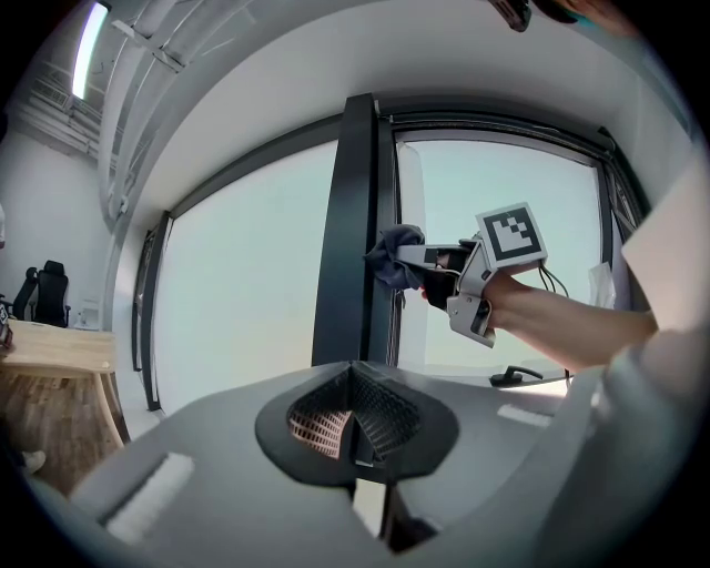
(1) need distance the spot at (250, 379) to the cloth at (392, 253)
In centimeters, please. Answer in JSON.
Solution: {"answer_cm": 70.7}
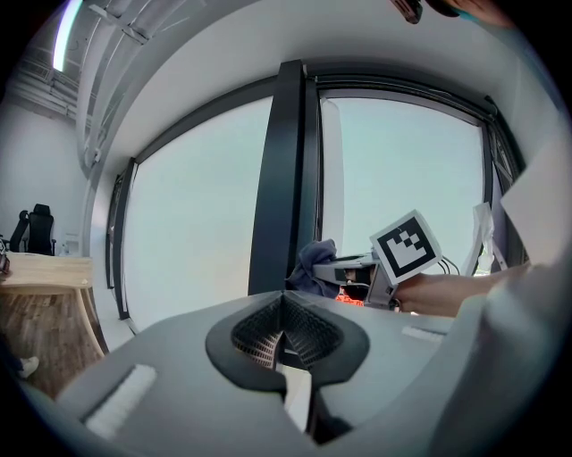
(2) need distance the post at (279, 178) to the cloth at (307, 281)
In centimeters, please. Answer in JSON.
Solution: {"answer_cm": 20.2}
